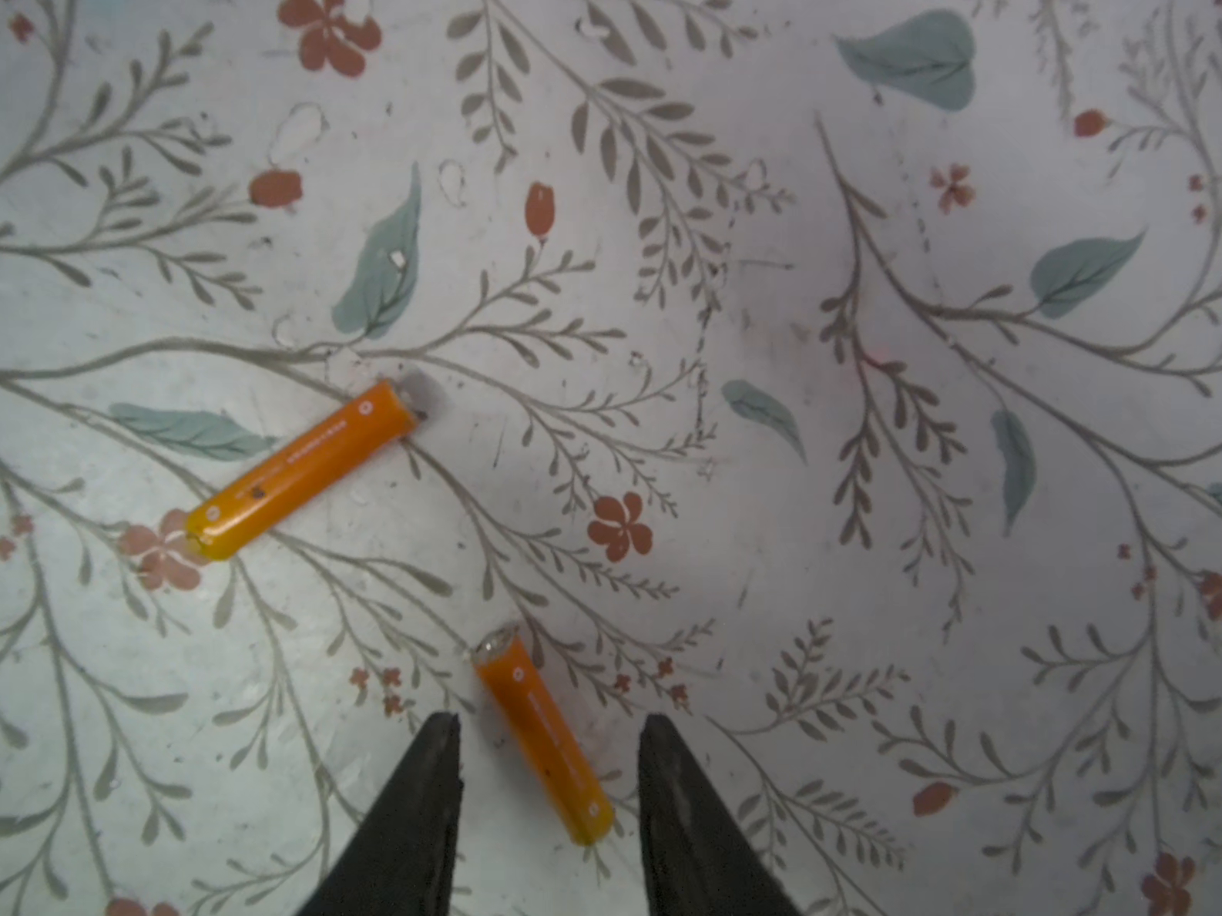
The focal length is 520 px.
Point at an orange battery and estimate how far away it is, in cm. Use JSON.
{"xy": [501, 656], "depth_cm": 10.2}
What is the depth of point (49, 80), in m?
0.090
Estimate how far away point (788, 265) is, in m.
0.111
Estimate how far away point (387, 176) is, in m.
0.099
